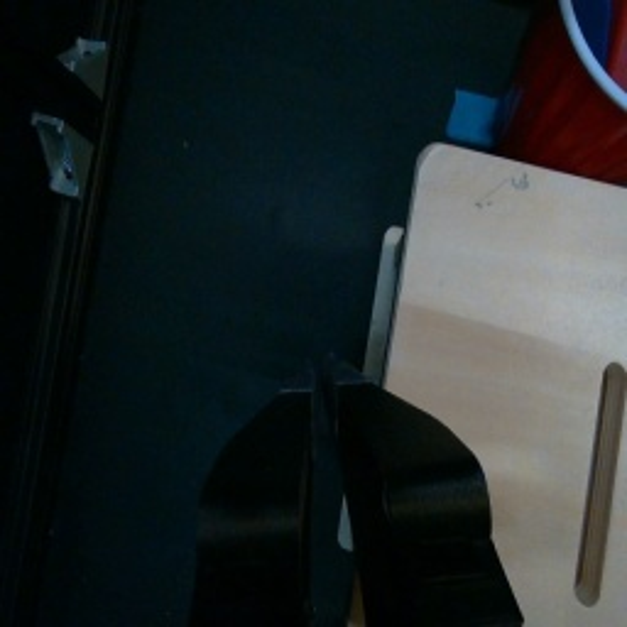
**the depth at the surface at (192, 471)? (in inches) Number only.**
9.7

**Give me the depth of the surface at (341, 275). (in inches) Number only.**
9.8

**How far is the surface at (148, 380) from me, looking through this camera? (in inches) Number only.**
9.9

